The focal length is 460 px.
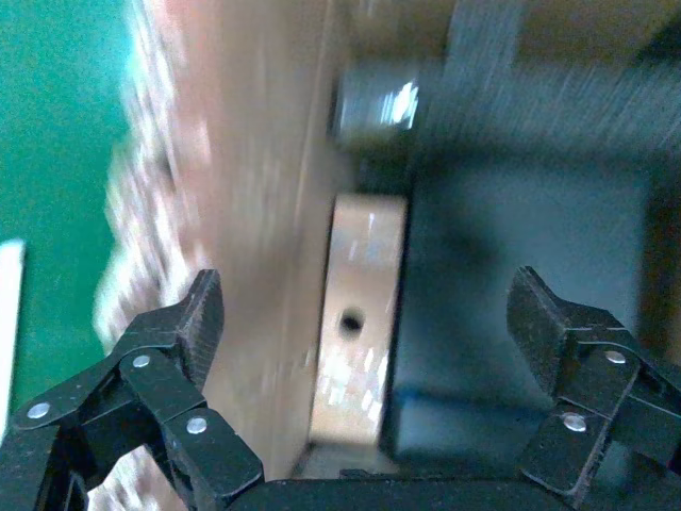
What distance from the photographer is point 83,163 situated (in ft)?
1.252

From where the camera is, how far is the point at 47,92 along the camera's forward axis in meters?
0.385

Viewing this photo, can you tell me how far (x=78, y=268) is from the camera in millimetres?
384

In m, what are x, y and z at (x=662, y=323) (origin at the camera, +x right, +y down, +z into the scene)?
(0.238, 0.050, 0.341)

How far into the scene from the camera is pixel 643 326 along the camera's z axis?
1.129 feet

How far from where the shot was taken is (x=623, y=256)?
1.141ft

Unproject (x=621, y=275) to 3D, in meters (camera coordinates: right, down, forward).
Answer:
(0.211, 0.015, 0.347)

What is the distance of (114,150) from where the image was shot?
37.9cm

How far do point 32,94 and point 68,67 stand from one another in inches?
1.55

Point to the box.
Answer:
(367, 241)

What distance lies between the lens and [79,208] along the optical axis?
383 mm

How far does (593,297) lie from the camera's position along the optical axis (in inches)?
13.74

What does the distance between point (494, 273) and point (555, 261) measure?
1.83 inches
